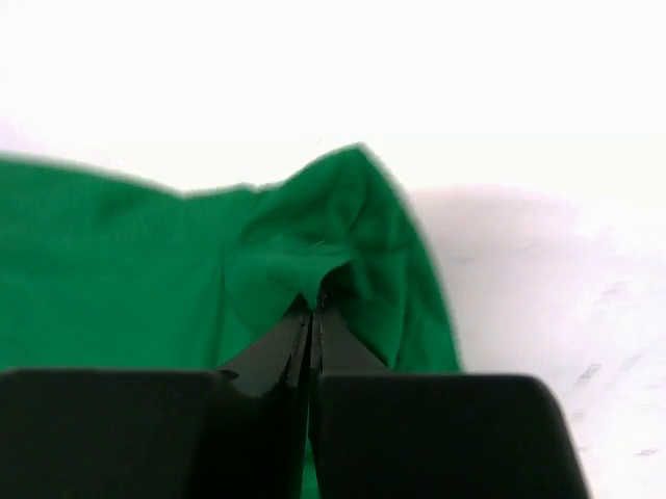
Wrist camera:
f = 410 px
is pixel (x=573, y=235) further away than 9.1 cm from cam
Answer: Yes
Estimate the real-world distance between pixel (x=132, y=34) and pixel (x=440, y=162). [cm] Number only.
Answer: 17
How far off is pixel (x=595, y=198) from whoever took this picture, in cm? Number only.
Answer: 21
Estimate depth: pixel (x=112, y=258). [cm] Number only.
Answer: 22
